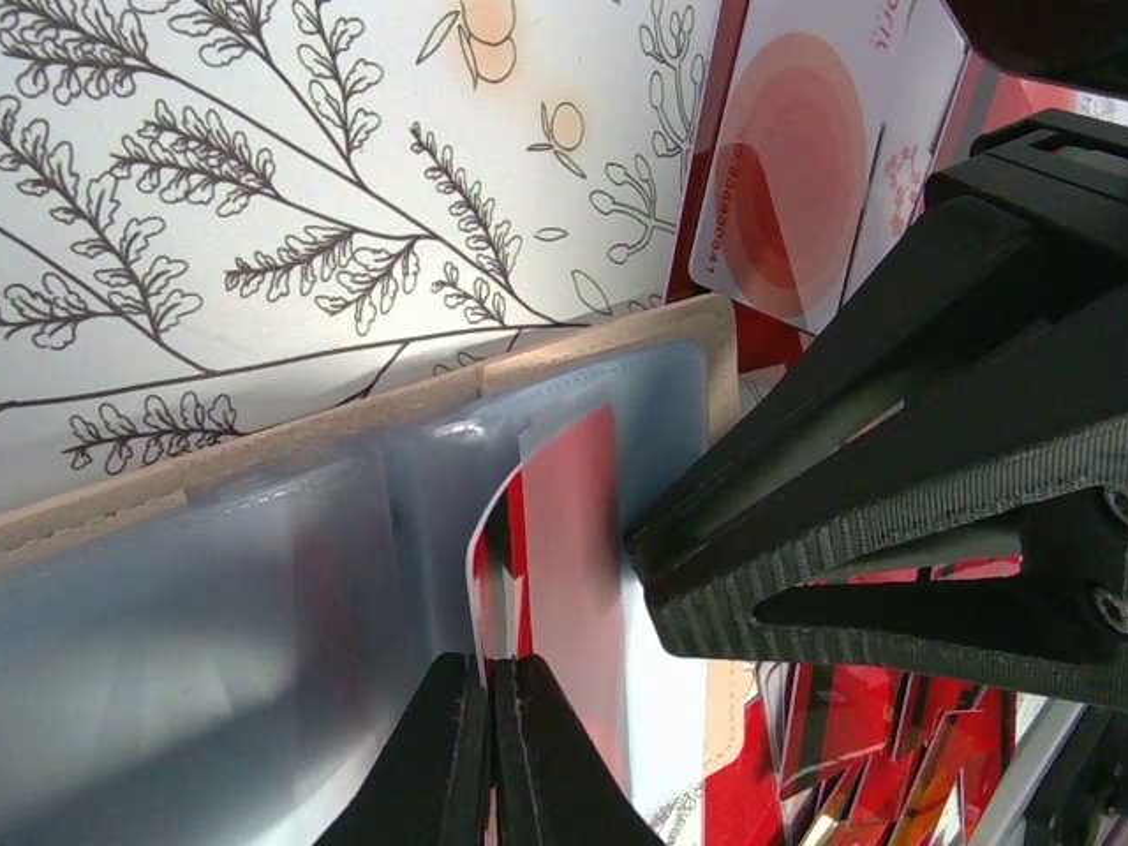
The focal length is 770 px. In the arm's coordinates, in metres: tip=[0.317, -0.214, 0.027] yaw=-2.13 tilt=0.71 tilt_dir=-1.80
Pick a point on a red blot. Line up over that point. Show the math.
Red blot: pixel (785, 175)
Going straight down, the gripper lands at: (428, 652)
Gap right in the picture ≈ 0.090 m
Gap up in the picture ≈ 0.067 m
Picture right, in the arm's axes = (cos(yaw), sin(yaw)) = (cos(-2.13), sin(-2.13)) = (-0.531, -0.848)
Picture up, in the arm's axes = (-sin(yaw), cos(yaw)) = (0.848, -0.531)
Move = gap right × picture right + gap up × picture up = 0.090 × (-0.531, -0.848) + 0.067 × (0.848, -0.531) = (0.009, -0.112) m
New position = tip + move = (0.317, -0.214) + (0.009, -0.112) = (0.326, -0.326) m
Length of the move = √(0.009² + (-0.112)²) = 0.112 m
Lined up already (within 0.02 m)? 0.112 ≥ 0.02, so no
